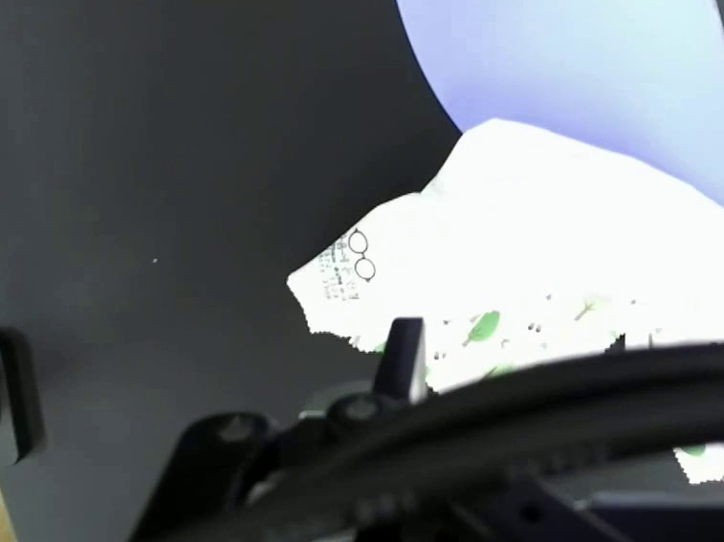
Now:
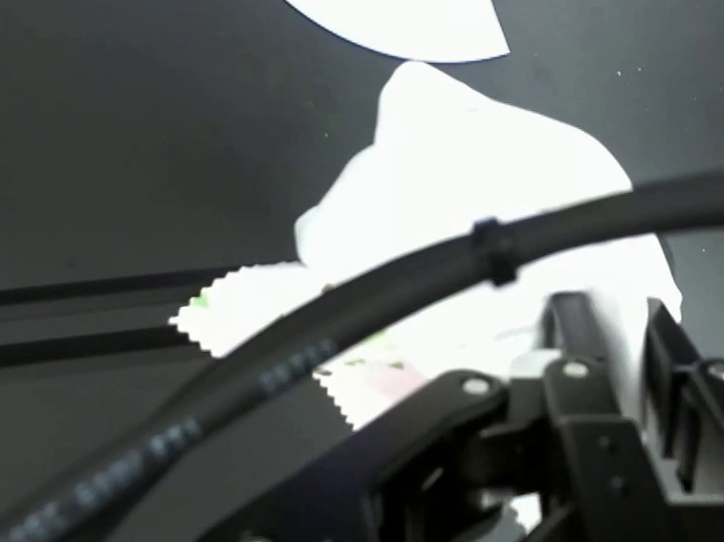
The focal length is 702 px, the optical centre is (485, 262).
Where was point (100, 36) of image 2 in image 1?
[295, 200]
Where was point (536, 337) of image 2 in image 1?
moved
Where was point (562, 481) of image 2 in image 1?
on the gripper
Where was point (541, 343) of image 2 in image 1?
moved
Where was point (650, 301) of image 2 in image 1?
moved
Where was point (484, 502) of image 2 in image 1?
on the gripper
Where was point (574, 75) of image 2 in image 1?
out of view
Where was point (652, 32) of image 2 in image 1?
out of view
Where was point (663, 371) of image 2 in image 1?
on the gripper
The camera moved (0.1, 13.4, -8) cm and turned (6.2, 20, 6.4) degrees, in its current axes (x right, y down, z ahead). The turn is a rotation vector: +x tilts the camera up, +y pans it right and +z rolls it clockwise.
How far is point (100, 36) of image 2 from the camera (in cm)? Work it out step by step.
Match in image 1: (295, 200)
Lens distortion: small
With the camera's turn undone = (295, 200) rotated by (-6.2, -20, -6.4) degrees = (-11, 313)
Parallax in y = 313 - 36 = 277 px
Pixels from centre = 313 - 262 = 51 px
Depth = (focal length × move down - pixels from centre × move ahead) / parallax = (702 × 13.4 - 51 × (-8)) / 277 = (9406.8 - (-408)) / 277 = 9814.8 / 277 = 35.4 cm
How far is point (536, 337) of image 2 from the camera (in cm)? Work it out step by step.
Match in image 1: it moved, so can't triangulate
Estimated depth ≈ 16.8 cm
